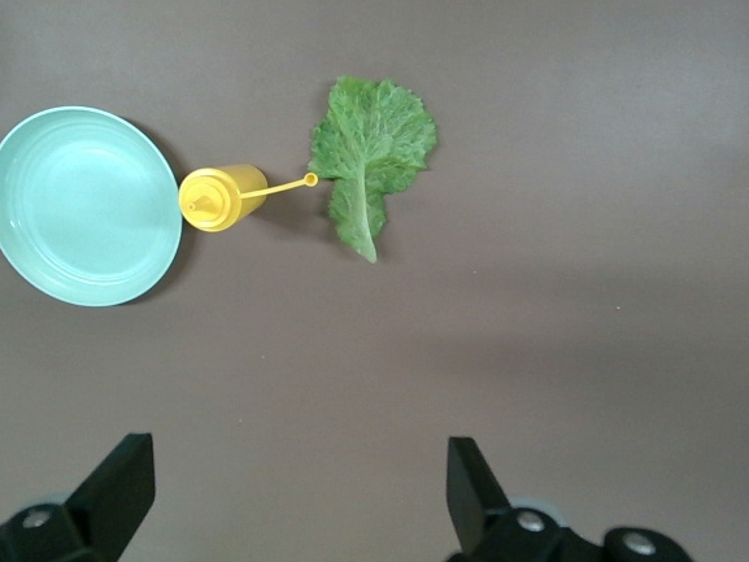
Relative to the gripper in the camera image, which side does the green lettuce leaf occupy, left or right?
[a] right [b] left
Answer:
[a] right
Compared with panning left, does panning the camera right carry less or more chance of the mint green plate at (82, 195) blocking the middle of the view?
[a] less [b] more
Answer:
[a] less
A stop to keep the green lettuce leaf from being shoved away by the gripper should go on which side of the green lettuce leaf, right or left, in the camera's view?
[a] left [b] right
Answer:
[b] right
